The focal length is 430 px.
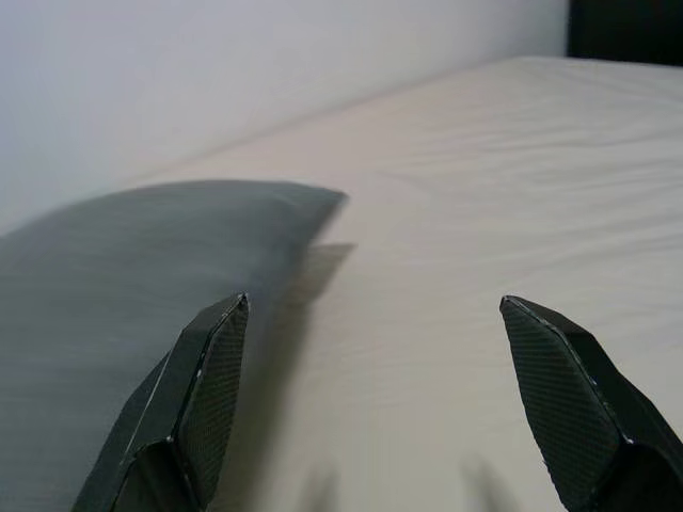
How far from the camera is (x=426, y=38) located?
34.17 inches

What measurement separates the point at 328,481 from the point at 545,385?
16.3 centimetres

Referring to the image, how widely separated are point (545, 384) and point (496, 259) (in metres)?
0.28

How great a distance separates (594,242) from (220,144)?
68.6cm

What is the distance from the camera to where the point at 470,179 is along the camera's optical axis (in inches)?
19.89

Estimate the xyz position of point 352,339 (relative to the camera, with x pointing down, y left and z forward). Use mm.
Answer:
(63, -8, 304)

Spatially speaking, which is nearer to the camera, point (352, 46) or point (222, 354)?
point (222, 354)

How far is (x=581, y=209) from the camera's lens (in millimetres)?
403

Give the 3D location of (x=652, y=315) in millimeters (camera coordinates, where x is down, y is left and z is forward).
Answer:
(41, -195, 270)

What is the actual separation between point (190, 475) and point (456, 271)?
12.25 inches

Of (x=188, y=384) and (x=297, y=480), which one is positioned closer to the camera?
(x=188, y=384)

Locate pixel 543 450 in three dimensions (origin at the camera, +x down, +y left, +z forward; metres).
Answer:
(0.043, -0.043, 0.091)

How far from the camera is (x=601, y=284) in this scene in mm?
307

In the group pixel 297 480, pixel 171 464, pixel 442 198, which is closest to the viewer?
pixel 171 464

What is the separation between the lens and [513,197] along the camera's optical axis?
0.45 meters

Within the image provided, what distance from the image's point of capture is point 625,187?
1.379 feet

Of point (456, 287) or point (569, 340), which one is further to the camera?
point (456, 287)

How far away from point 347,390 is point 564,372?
0.20 m

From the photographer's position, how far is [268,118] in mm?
847

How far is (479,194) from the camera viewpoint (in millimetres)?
470

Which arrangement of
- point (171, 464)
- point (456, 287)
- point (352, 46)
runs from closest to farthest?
point (171, 464)
point (456, 287)
point (352, 46)

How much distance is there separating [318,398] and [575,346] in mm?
204

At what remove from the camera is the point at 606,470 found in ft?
0.23
